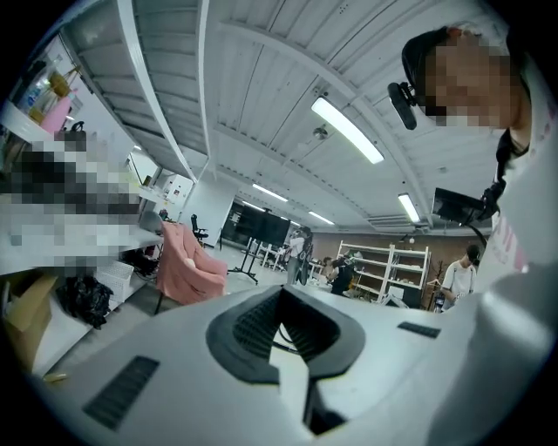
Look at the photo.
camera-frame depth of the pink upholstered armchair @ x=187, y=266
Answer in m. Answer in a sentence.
It's 0.8m away.
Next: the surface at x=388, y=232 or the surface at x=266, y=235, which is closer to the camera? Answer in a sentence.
The surface at x=266, y=235 is nearer the lens.
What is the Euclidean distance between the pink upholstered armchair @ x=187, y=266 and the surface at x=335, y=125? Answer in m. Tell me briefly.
Estimated: 2.0m.
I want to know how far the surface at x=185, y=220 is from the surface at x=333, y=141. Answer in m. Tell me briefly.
About 5.2m apart.
